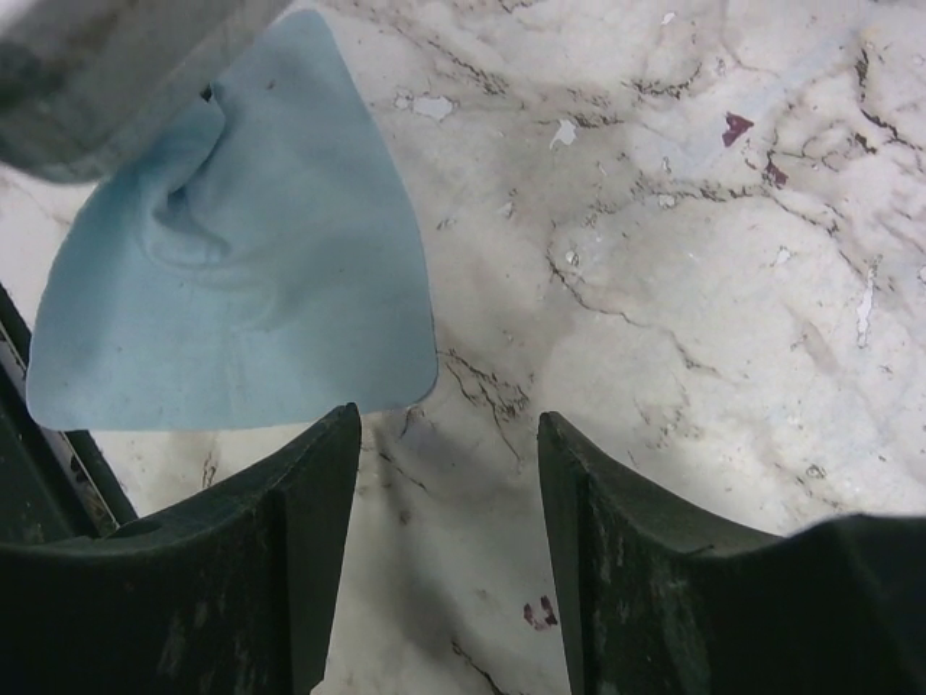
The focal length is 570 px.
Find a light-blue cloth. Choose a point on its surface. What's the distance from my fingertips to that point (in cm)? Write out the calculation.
Where the fingertips would meet: pixel (445, 426), depth ≈ 14.9 cm
Light-blue cloth: pixel (239, 281), depth ≈ 18.0 cm
Ahead = object depth - fingertip depth = 18.0 - 14.9 = 3.1 cm
Right of the fingertips ≈ -6.7 cm
Down from the fingertips ≈ -4.2 cm
Total distance = sqrt(ahead^2 + right^2 + down^2) = sqrt(3.1^2 + (-6.7)^2 + (-4.2)^2) = 8.5 cm
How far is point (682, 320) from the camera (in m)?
0.150
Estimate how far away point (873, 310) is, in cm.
14.0
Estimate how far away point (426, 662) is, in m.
0.152
